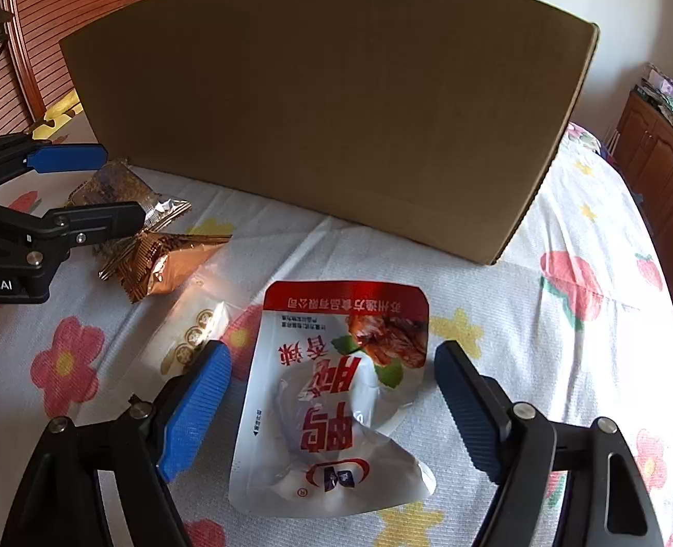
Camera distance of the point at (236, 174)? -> 16 cm or so.
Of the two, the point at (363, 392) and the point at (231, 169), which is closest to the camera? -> That would be the point at (363, 392).
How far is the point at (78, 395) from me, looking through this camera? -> I'd say 10 cm.
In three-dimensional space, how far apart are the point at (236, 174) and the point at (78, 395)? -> I get 14 cm.
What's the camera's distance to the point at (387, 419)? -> The depth is 9 cm.
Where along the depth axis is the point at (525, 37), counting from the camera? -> That's 6 cm.
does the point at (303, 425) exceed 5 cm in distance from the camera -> yes
